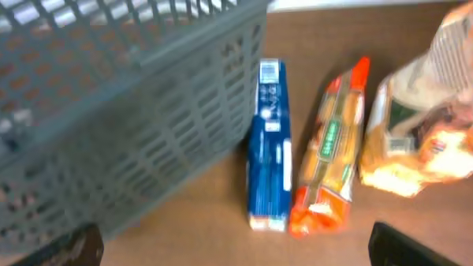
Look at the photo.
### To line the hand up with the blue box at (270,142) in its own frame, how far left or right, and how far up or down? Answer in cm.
You'd move 4.4 cm right and 8.5 cm down.

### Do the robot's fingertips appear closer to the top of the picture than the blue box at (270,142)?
No.

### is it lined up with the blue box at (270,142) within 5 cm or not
no

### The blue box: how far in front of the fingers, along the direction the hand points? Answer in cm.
Roughly 26.7 cm ahead of the tips.

